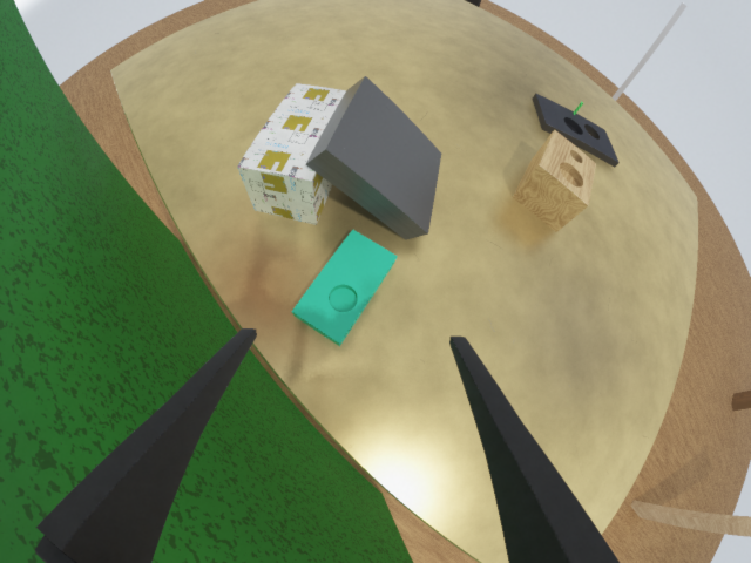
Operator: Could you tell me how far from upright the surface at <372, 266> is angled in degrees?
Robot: Around 90°
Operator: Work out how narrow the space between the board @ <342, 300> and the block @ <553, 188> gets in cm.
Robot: Around 18.1cm
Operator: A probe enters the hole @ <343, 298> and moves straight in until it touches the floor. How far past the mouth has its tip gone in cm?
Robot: Around 0.9cm
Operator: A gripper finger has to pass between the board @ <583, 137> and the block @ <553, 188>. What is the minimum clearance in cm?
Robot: Around 10.0cm
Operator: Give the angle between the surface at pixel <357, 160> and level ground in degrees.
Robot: Around 38°
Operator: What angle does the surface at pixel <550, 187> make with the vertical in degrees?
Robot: Around 0°
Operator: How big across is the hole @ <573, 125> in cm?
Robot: Around 4.4cm
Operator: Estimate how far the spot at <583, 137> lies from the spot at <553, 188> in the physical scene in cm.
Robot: Around 25.4cm
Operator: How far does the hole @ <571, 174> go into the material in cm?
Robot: Around 1.3cm
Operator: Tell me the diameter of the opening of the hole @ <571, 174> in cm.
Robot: Around 3.6cm
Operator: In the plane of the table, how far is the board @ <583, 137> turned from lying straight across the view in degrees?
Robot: Around 10°
